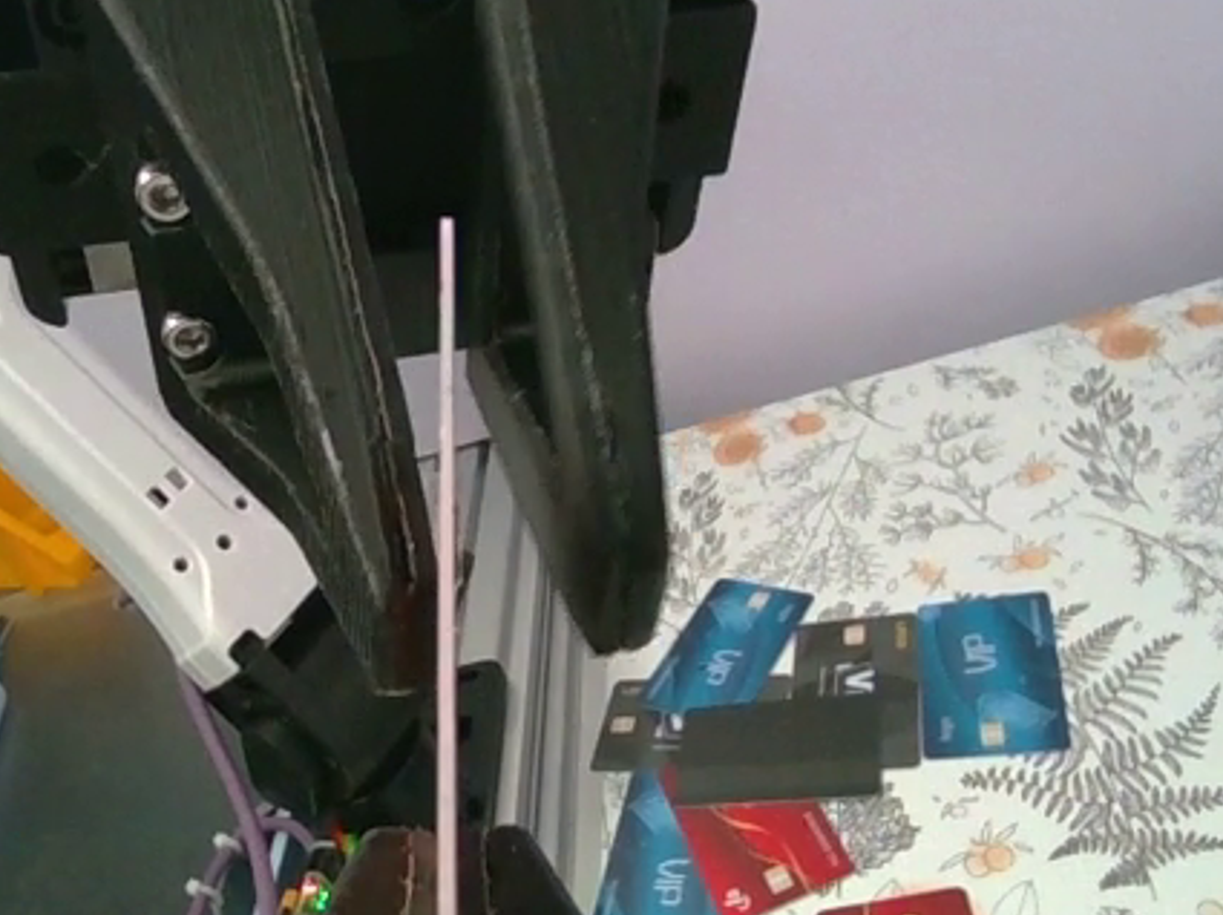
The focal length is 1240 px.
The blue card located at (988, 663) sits 51.1cm from the camera.
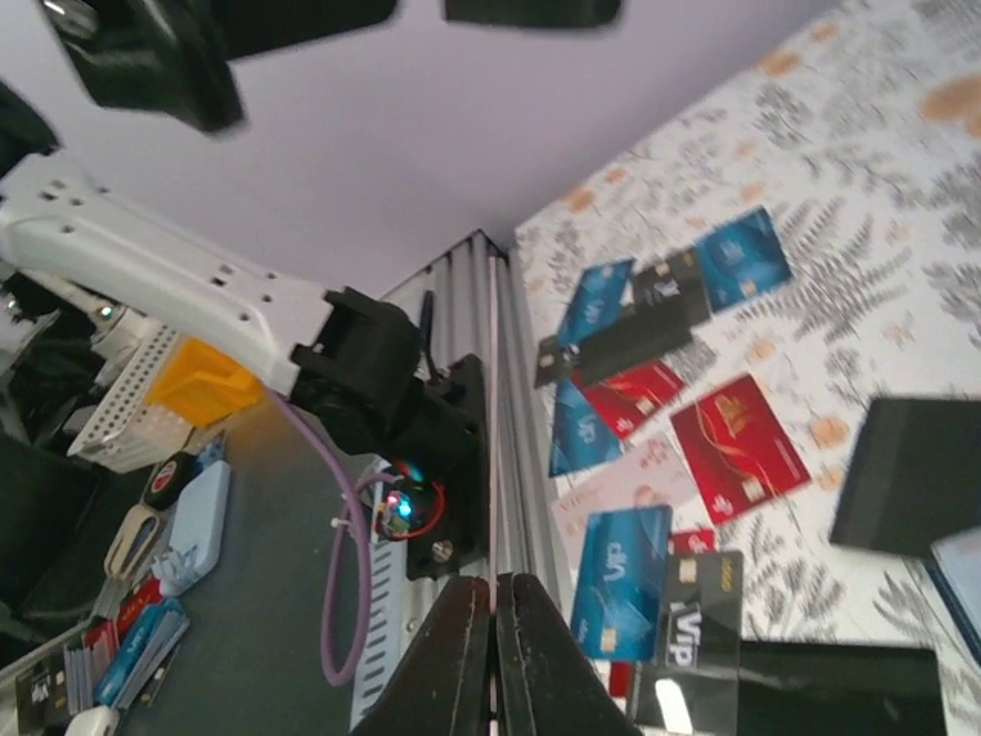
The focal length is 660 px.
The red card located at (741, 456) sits 35.6cm from the camera.
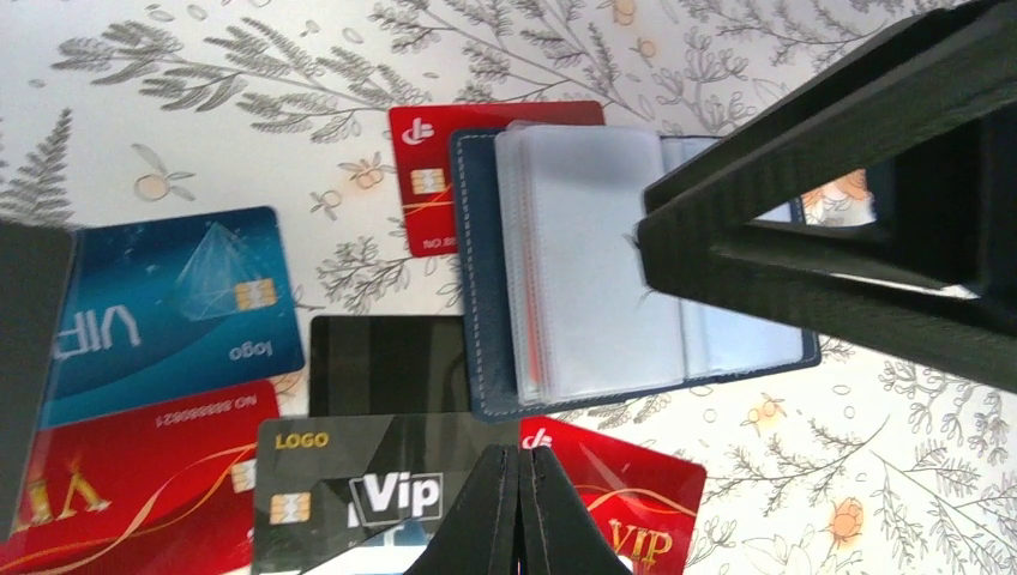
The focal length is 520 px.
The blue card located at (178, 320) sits 15.5cm from the camera.
